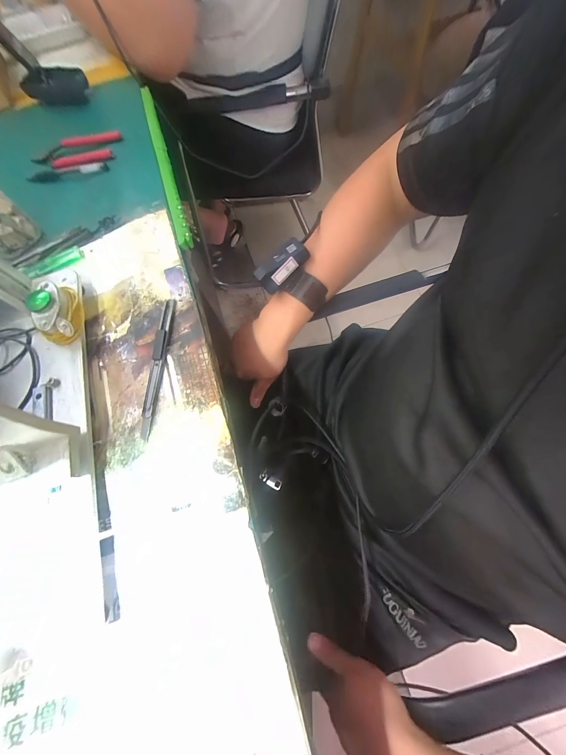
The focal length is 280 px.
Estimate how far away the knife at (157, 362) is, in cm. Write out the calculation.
Opposite edges: (170, 298), (143, 441)
Actual size parallel to the image plane ≈ 14.4 cm
Apparent size = √((170 - 143)² + (441 - 298)²) = 146 px
Depth = focal length × actual size / apparent size = 280 × 14.4 / 146 = 27.6 cm
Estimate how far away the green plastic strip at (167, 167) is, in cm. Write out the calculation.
Opposite edges: (142, 87), (188, 249)
Actual size parallel to the image plane ≈ 23.0 cm
Apparent size = √((188 - 142)² + (249 - 87)²) = 168 px
Depth = focal length × actual size / apparent size = 280 × 23.0 / 168 = 38.3 cm
